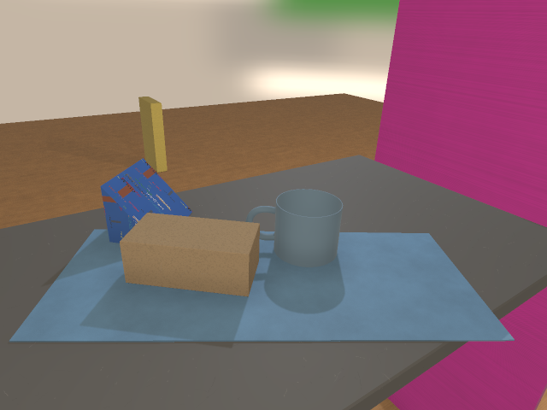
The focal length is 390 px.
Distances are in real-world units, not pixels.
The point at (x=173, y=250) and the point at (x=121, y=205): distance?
0.144m
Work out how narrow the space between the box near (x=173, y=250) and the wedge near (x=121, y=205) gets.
0.007m
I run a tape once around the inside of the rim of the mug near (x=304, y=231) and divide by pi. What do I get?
0.093m
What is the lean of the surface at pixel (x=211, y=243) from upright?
90°
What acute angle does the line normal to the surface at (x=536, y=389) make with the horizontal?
0°
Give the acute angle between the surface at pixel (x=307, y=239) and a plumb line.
0°
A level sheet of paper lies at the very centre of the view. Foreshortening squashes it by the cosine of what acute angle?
65°
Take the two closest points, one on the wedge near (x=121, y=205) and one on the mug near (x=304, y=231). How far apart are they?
0.125m
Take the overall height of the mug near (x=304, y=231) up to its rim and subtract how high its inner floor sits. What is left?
0.072m
